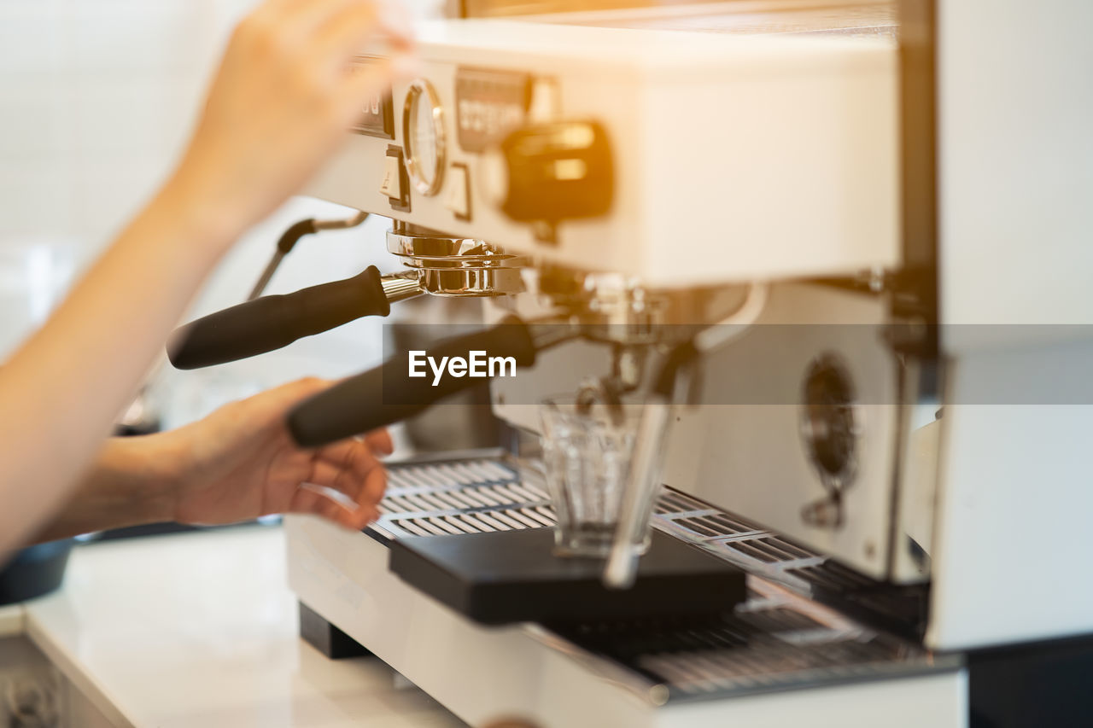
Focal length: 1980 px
Prompt: Work out how far the drip tray grate at (686, 645) is from the camera's viewpoint. In cm, please. A rough figure will do. Return JSON.
Response: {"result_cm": 108}

Prompt: How far is the round gauge dial at (424, 136) to the machine control panel at (639, 151) (cm)? A rough figure will do. Return JSON.
Response: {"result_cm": 22}

Prompt: Is the camera closer to the machine control panel at (639, 151) than to the round gauge dial? Return JSON.
Response: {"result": true}

